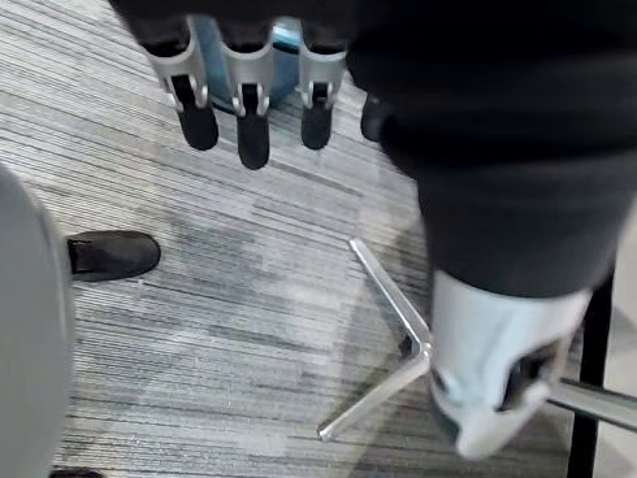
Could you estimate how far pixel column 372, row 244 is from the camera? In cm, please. Roughly 68.0 centimeters
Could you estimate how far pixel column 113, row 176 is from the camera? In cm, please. Roughly 52.4 centimeters
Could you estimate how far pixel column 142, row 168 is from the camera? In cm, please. Roughly 53.9 centimeters
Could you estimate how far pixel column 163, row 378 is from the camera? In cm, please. Roughly 53.7 centimeters
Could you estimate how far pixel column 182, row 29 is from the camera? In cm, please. Roughly 11.0 centimeters
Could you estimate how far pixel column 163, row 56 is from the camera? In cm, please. Roughly 12.5 centimeters
